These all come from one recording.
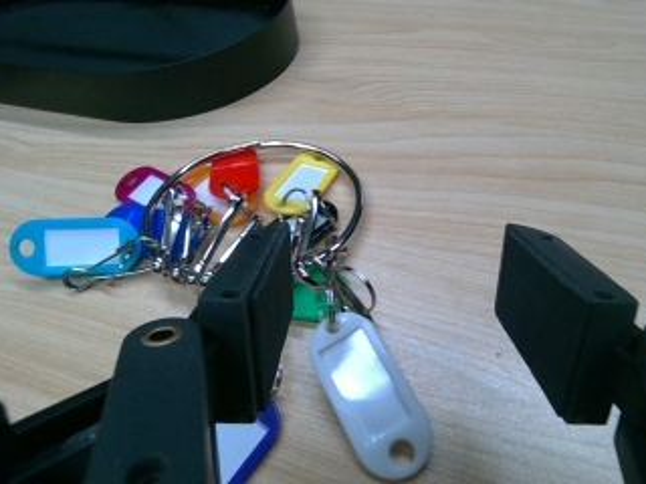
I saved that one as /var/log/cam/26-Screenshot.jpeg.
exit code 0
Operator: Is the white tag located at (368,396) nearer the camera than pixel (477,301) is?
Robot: yes
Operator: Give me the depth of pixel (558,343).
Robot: 7.4 centimeters
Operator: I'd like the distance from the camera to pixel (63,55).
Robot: 31.9 centimeters
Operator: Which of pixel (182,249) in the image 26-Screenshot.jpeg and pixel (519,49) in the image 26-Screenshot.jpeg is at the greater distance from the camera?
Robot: pixel (519,49) in the image 26-Screenshot.jpeg
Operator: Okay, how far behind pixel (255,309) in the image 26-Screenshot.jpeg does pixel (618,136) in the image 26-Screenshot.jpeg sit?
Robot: 11.7 centimeters
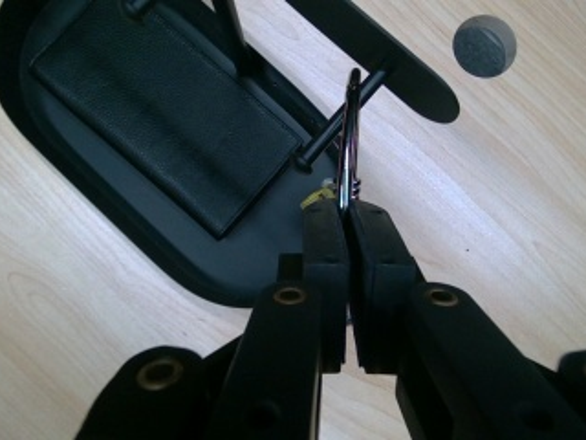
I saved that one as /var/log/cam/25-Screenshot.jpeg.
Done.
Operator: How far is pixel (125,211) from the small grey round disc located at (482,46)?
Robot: 30.2 centimeters
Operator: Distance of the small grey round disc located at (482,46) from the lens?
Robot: 30.2 centimeters
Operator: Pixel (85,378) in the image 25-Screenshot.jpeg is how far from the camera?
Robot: 30.4 centimeters
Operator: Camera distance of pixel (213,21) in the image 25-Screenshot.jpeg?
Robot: 29.3 centimeters
